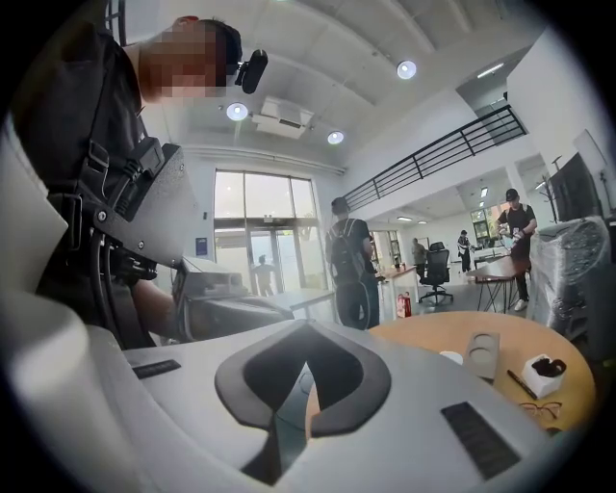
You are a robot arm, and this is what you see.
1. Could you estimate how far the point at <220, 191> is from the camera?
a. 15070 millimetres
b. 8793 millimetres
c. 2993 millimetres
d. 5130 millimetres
d
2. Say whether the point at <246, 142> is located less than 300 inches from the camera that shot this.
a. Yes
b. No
a
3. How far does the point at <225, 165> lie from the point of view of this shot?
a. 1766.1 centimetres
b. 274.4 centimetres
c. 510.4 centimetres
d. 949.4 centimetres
c
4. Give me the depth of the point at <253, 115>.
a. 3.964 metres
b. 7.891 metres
a
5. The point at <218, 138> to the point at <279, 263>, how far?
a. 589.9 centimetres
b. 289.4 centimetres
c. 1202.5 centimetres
a
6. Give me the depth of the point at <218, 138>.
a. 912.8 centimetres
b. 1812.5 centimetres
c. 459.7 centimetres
c
